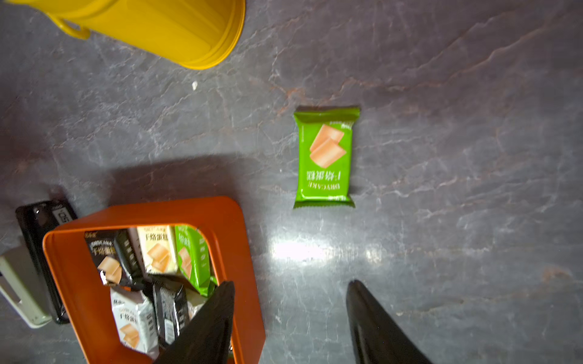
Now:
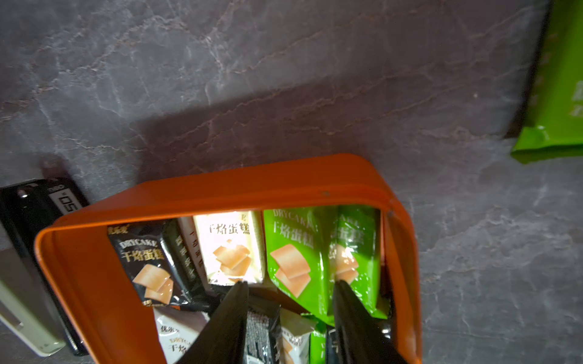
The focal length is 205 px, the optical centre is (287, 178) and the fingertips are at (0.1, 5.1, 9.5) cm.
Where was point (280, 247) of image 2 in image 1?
[181, 249]
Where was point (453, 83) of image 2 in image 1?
[269, 164]
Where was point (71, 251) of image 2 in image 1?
[62, 247]
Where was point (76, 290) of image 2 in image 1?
[63, 269]
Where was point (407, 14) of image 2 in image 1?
[243, 129]
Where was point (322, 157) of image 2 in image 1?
[208, 197]
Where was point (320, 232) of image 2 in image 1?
[193, 240]
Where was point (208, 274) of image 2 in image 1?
[145, 265]
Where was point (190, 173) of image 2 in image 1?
[139, 201]
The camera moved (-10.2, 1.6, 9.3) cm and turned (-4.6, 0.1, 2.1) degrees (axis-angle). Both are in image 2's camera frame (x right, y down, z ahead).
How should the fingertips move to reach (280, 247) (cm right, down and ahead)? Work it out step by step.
In image 1: (181, 249)
Lens distortion: small
Without the rotation = (181, 249) rotated by (4.6, -0.1, -2.1) degrees = (185, 235)
Parallax in x = 185 − 280 = -95 px
Pixels from centre = 185 − 287 = -102 px
Depth = (focal length × move right − pixels from centre × move ahead) ÷ parallax = (205 × (-10.2) − (-102) × 9.3) ÷ (-95) = (-2091 − (-948.6)) ÷ (-95) = -1142.4 ÷ (-95) = 12.0 cm
Right of the camera ≈ -0.4 cm
Down from the camera ≈ 3.8 cm
From the fingertips = (right, down, depth) − fingertips = (-0.4, 3.8, 12.0) − (0.1, 5.1, 9.5) = (-0.5, -1.3, 2.5) cm
Between the fingers? no
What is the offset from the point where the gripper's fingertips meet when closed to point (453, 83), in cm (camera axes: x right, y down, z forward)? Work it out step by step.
In image 1: (269, 164)
Lens distortion: small
Without the rotation = (269, 164) rotated by (4.6, -0.1, -2.1) degrees = (268, 148)
Parallax in x = 268 − 453 = -185 px
Pixels from centre = 268 − 287 = -19 px
Depth = (focal length × move right − pixels from centre × move ahead) ÷ parallax = (205 × (-10.2) − (-19) × 9.3) ÷ (-185) = (-2091 − (-176.7)) ÷ (-185) = -1914.3 ÷ (-185) = 10.3 cm
Right of the camera ≈ 8.4 cm
Down from the camera ≈ -4.4 cm
From the fingertips = (right, down, depth) − fingertips = (8.4, -4.4, 10.3) − (0.1, 5.1, 9.5) = (8.3, -9.5, 0.8) cm
Between the fingers? no
